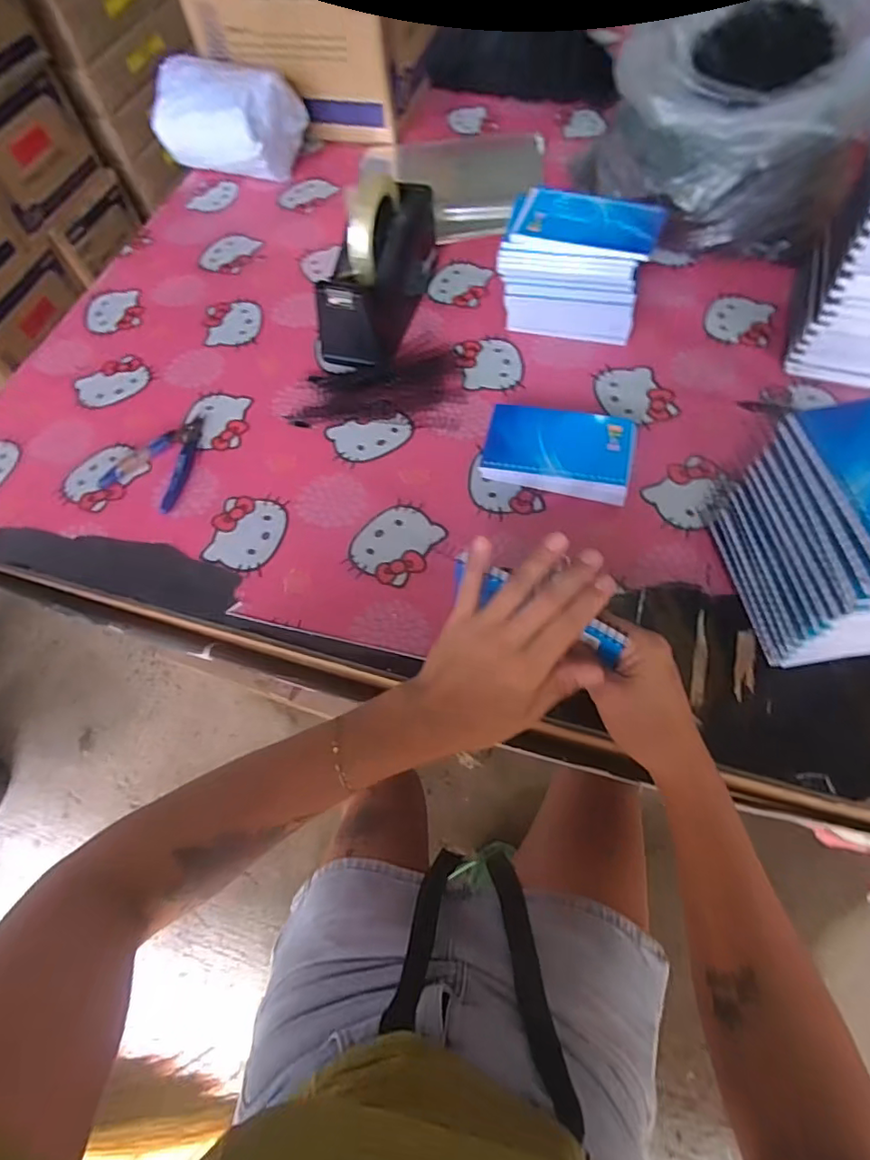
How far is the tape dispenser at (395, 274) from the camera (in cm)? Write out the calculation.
Edge pixels: (420, 184), (331, 373)
True size ≈ 22.8 cm
Size in the image = √((420 − 331)² + (373 − 184)²) = 209 px
Focal length ≈ 570 px
Depth = focal length × true size ÷ size in the image = 570 × 22.8 ÷ 209 = 62.2 cm
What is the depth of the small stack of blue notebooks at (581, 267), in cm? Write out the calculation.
Edge pixels: (503, 237), (649, 260)
True size ≈ 15.5 cm
Size in the image = √((649 − 503)² + (260 − 237)²) = 148 px
Depth = focal length × true size ÷ size in the image = 570 × 15.5 ÷ 148 = 59.7 cm
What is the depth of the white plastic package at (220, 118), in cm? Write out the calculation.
Edge pixels: (152, 104), (306, 134)
True size ≈ 22.2 cm
Size in the image = √((306 − 152)² + (134 − 104)²) = 157 px
Depth = focal length × true size ÷ size in the image = 570 × 22.2 ÷ 157 = 80.6 cm
